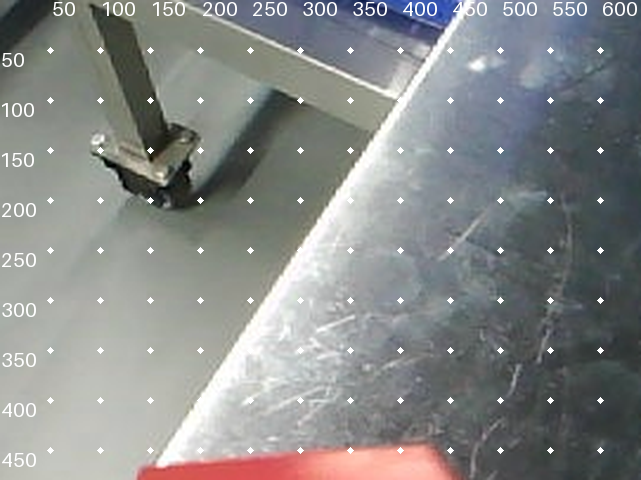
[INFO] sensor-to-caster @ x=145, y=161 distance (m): 1.19
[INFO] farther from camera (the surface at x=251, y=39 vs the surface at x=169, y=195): surface at x=169, y=195
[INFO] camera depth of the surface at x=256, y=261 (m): 1.22
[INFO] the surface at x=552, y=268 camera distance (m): 0.30
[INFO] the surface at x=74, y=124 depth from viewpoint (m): 1.33
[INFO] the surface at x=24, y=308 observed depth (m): 1.21
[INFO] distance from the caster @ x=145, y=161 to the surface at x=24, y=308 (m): 0.20
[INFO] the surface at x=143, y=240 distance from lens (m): 1.24
